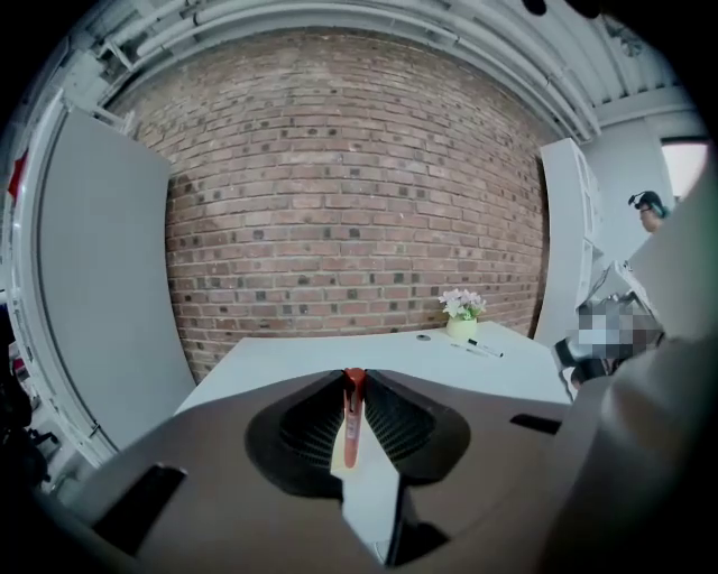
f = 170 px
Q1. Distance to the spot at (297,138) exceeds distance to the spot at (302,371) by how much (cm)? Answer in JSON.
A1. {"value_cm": 7.6}

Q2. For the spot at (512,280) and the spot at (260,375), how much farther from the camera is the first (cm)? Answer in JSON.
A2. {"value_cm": 40.4}

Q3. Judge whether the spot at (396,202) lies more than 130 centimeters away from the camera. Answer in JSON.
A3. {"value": false}

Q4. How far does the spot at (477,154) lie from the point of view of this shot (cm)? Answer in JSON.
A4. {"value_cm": 64.0}

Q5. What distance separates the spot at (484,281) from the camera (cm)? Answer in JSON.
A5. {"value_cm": 76.7}

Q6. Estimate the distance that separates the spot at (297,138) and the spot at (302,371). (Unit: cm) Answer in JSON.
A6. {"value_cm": 83.3}

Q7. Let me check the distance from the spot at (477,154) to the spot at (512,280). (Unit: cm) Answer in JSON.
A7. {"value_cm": 74.6}

